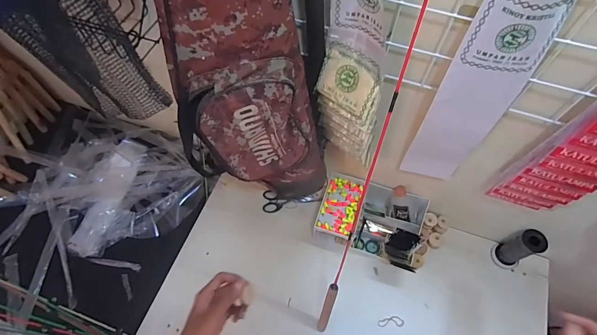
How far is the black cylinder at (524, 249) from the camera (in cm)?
74.2
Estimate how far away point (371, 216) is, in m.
0.74
